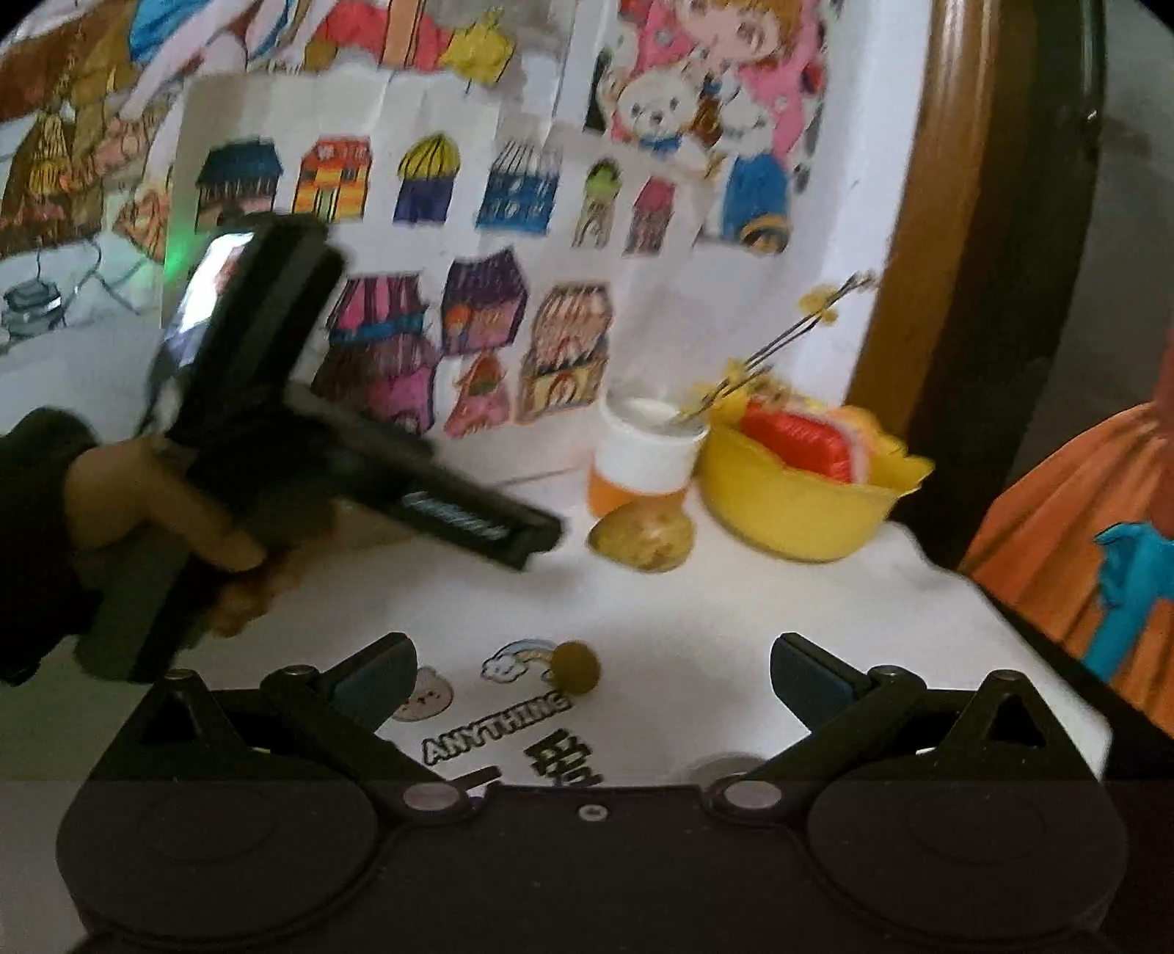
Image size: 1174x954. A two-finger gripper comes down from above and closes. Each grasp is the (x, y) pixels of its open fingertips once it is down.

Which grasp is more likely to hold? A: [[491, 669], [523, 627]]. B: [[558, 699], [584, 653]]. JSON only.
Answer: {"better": "B", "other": "misses"}

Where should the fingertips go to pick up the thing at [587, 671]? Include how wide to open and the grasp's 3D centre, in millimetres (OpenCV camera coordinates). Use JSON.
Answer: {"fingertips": [[518, 682], [625, 668]], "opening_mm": 63, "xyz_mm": [-11, 94, 297]}

